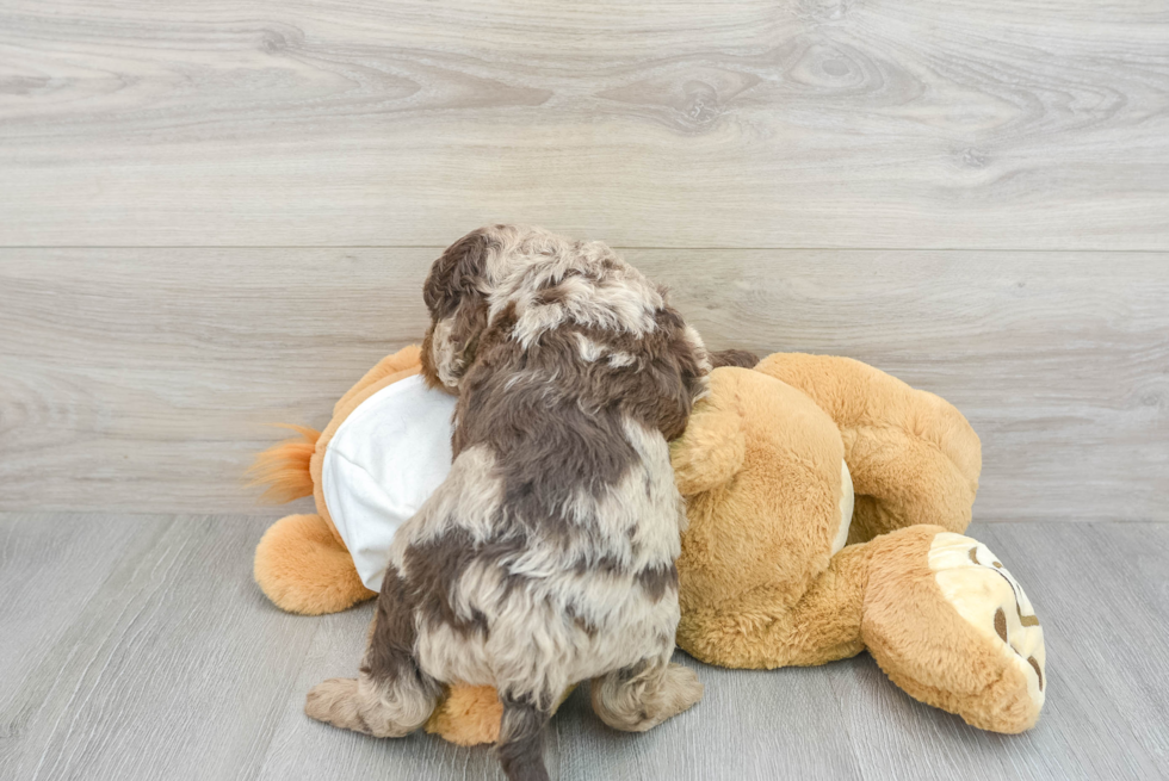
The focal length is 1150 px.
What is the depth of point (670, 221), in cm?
74.7
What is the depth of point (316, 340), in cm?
78.5
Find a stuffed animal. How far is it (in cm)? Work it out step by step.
Location: (754, 544)
Edges: (253, 472), (1004, 568)
Apparent size = sqrt((1004 - 253)^2 + (568 - 472)^2) = 757 px
Actual size: about 44.0 cm
Depth = focal length * actual size / apparent size = 1150 * 44.0 / 757 = 66.8 cm
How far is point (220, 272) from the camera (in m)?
0.770
